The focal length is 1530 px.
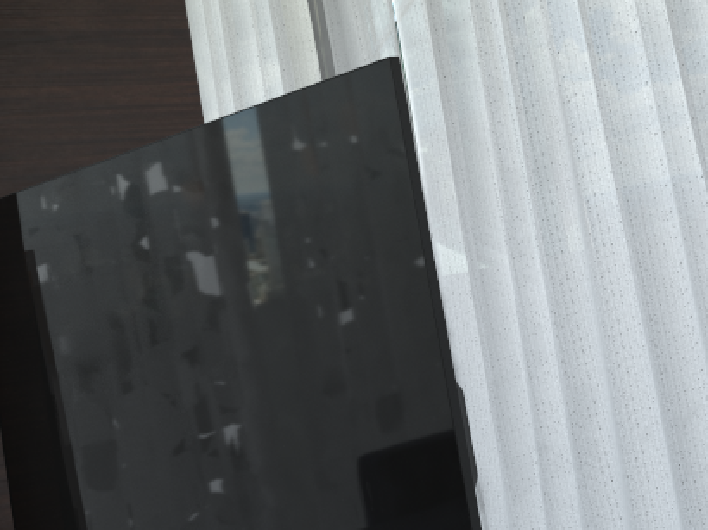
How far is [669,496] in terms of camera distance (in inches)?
138

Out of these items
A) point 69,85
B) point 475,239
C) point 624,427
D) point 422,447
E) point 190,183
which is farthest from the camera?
point 475,239

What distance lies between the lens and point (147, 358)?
2508mm

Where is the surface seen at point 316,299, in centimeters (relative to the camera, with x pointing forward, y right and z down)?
(216, -5, 5)

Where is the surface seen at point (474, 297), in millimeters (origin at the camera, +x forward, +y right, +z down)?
(3771, 295, 78)

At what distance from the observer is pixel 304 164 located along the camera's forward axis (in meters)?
2.15

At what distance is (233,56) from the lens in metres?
4.44

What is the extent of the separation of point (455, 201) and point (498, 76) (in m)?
0.36

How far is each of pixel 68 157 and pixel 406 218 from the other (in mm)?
1369

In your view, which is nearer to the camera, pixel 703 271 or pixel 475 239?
pixel 703 271

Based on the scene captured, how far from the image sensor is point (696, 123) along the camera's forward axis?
322 centimetres

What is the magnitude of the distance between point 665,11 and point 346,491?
1621 millimetres

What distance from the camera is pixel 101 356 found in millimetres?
2617

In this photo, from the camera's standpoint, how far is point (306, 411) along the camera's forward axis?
221 centimetres

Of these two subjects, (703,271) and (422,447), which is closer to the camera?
(422,447)

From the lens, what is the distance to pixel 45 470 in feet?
9.18

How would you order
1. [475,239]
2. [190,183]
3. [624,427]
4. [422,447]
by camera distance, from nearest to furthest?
[422,447], [190,183], [624,427], [475,239]

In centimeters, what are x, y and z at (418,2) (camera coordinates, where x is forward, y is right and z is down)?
(389, 17, -68)

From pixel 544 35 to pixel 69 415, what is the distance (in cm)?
154

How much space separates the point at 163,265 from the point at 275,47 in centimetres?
204

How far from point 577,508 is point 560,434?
0.18 metres

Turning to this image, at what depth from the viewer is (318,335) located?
217 cm

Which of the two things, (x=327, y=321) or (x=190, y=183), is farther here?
(x=190, y=183)
